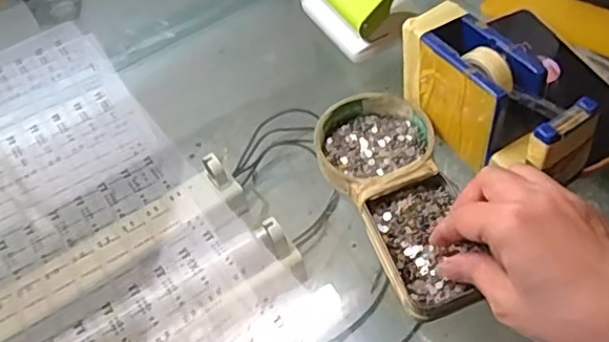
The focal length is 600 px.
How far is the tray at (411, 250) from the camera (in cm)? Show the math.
Opposite edges: (396, 184), (447, 315)
Actual span ≈ 8.8 cm
Apparent span = √((447 − 396)² + (315 − 184)²) = 141 px
Depth = focal length × actual span ÷ apparent span = 600 × 8.8 ÷ 141 = 37.4 cm
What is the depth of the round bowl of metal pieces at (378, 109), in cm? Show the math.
Opposite edges: (320, 170), (425, 115)
Actual span ≈ 8.4 cm
Apparent span = √((425 − 320)² + (170 − 115)²) = 119 px
Depth = focal length × actual span ÷ apparent span = 600 × 8.4 ÷ 119 = 42.4 cm
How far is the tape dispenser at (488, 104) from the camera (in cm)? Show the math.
Opposite edges: (402, 27), (582, 170)
Actual span ≈ 15.5 cm
Apparent span = √((582 − 402)² + (170 − 27)²) = 230 px
Depth = focal length × actual span ÷ apparent span = 600 × 15.5 ÷ 230 = 40.4 cm
